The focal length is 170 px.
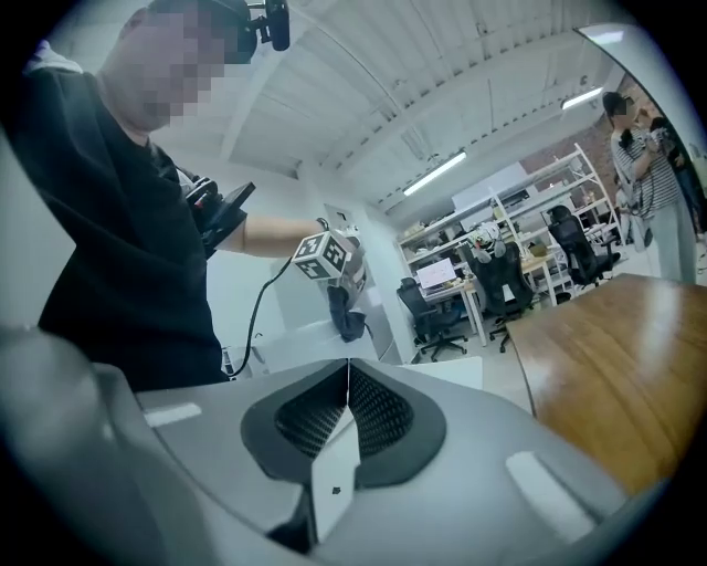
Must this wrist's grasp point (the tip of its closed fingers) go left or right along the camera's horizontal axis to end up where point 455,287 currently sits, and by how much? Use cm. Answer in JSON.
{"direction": "right", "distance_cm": 147.4}

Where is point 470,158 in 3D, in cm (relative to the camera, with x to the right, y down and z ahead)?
(213.6, -220.5, 227.2)

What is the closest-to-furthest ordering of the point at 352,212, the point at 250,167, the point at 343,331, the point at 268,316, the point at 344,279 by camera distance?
1. the point at 344,279
2. the point at 343,331
3. the point at 268,316
4. the point at 250,167
5. the point at 352,212

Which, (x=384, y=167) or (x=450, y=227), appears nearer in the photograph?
(x=384, y=167)

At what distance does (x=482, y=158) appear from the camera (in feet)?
7.512

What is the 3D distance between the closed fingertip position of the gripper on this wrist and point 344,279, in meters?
0.241

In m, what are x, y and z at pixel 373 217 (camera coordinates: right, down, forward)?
(0.410, -1.181, 3.020)

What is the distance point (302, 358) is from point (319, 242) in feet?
0.745

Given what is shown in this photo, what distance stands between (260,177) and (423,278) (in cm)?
269.8

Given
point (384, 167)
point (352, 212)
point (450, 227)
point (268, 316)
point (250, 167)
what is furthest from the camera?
point (450, 227)

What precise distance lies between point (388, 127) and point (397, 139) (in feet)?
1.122

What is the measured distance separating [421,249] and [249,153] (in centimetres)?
302.0

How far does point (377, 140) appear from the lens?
1.726 metres

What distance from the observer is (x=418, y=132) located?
1759 millimetres

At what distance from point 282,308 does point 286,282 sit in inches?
7.75

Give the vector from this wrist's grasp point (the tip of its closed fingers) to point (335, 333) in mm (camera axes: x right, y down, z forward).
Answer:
(-32, 71, 276)

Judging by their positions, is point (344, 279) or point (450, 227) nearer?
point (344, 279)

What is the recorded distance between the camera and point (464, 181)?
260.0 centimetres

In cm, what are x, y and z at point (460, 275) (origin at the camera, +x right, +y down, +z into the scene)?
(176.0, -7.4, 246.7)

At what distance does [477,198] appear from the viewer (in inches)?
114.40

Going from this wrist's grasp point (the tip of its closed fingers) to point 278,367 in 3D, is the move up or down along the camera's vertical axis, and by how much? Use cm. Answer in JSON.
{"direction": "down", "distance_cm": 10.6}

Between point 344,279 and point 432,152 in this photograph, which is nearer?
point 344,279

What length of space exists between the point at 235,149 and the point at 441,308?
332.8cm

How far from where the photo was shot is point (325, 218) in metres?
1.664

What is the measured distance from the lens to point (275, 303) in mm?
1224

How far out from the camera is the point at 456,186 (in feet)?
8.854

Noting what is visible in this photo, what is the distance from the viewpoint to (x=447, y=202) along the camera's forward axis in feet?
10.811
